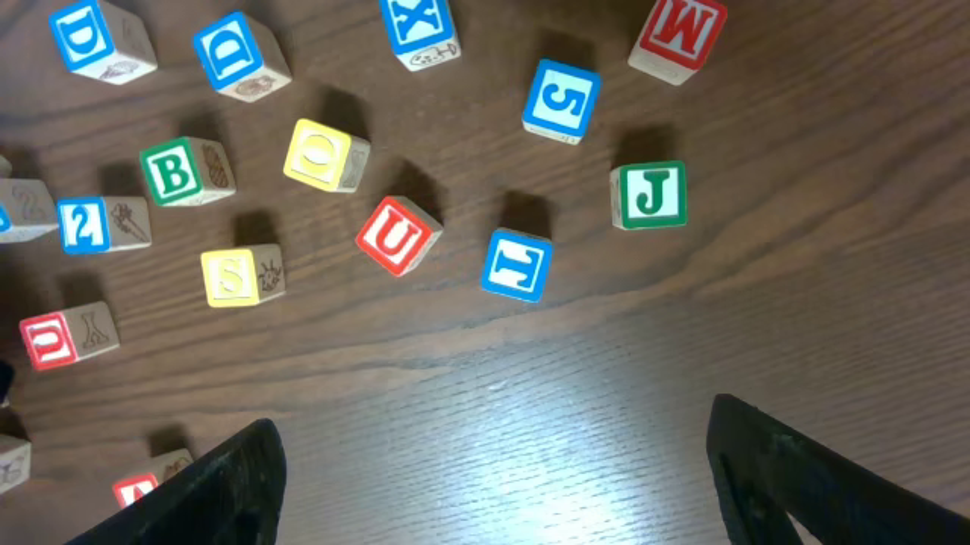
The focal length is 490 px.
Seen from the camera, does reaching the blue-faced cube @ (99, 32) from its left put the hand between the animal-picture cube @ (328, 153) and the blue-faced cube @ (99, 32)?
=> no
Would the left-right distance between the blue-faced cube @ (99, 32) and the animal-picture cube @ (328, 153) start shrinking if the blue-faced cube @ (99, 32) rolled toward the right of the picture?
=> yes
